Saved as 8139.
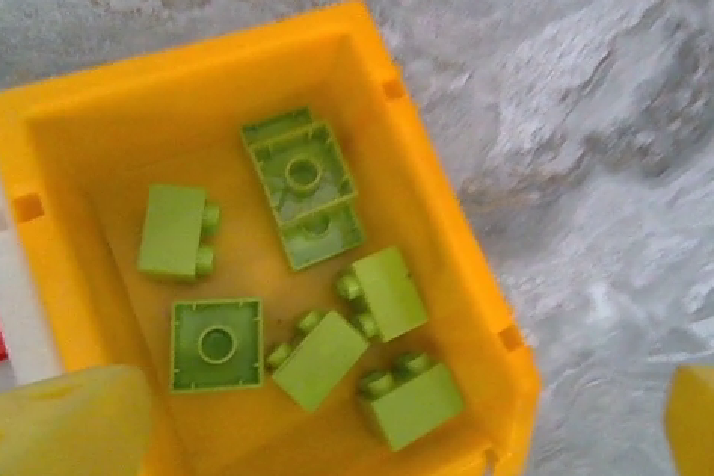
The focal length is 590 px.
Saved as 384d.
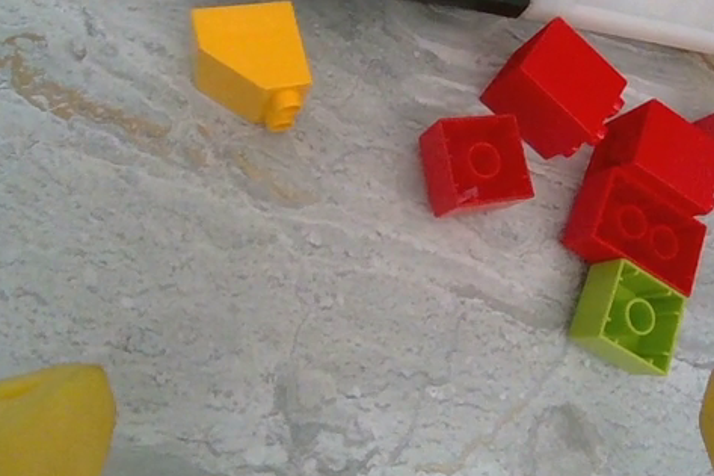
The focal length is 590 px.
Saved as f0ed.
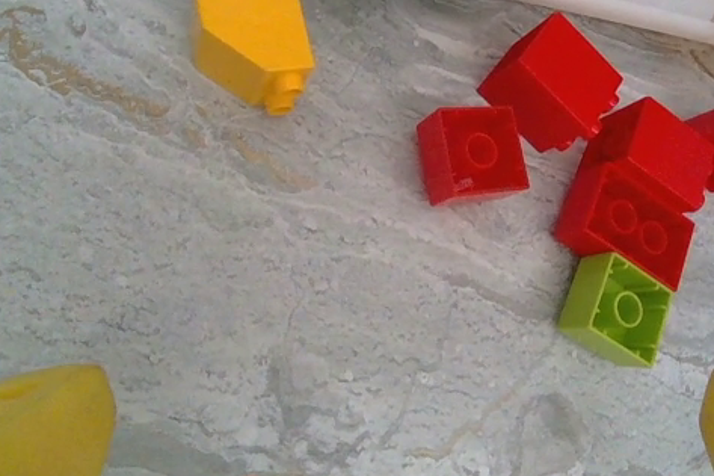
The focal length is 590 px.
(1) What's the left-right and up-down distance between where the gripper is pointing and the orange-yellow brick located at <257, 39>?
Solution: Adjust 45 mm left and 32 mm up.
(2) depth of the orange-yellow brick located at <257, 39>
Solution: Roughly 179 mm.
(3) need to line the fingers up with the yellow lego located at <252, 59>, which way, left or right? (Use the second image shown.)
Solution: Easy: left.
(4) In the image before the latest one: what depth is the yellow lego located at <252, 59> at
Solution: 179 mm.
